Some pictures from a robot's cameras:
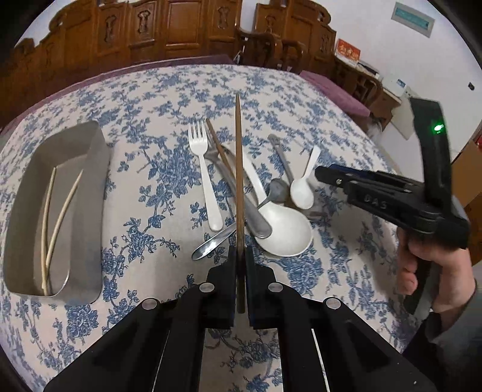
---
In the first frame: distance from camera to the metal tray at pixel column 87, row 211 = 12.7 cm
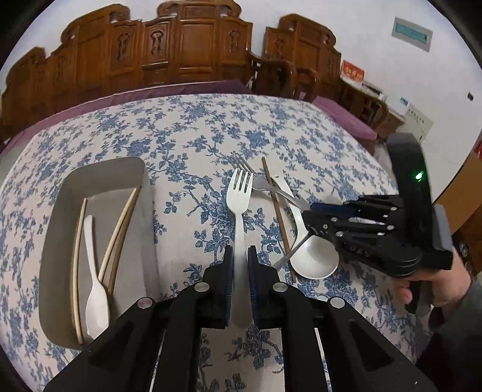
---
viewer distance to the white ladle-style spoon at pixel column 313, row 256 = 20.5 cm
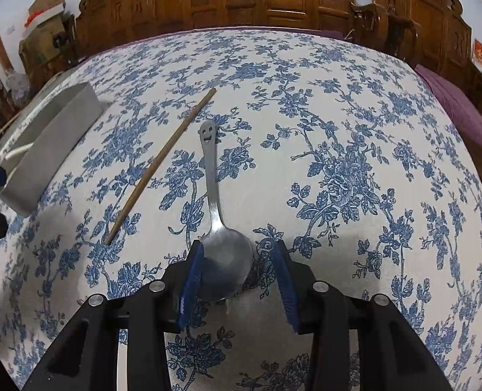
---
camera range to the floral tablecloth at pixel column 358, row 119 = 19.6 cm
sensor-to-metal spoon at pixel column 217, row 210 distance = 14.7 cm
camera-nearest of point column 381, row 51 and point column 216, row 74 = point column 216, row 74
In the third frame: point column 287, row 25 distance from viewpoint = 79.3 cm
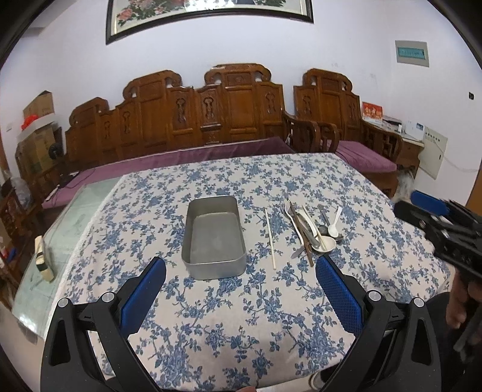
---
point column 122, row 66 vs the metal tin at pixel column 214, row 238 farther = point column 122, row 66
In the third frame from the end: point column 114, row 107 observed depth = 39.6 cm
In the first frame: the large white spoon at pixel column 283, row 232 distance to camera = 17.9 cm
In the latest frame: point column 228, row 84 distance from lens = 121.4 cm
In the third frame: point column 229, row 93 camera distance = 23.0 cm
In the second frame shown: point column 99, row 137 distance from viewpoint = 29.6 cm
